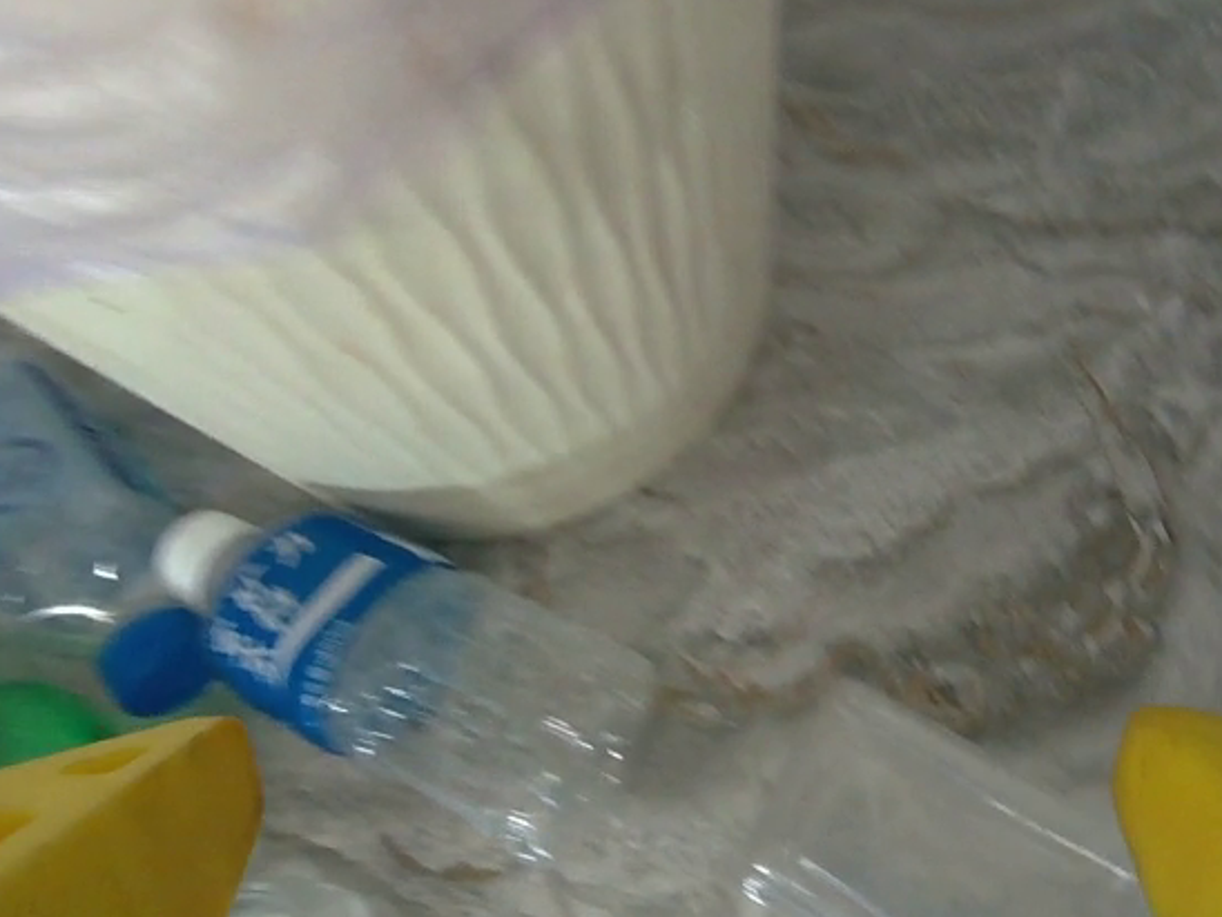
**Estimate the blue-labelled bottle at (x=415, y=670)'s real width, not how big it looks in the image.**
5.9 cm, roughly.

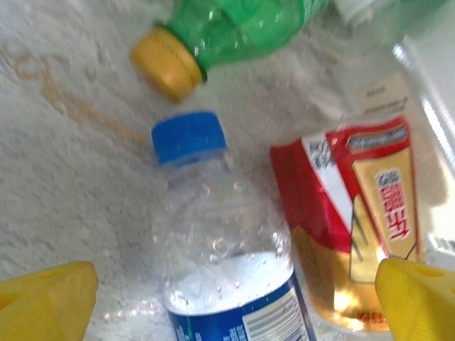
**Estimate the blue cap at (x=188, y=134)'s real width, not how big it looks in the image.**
1.7 cm, roughly.

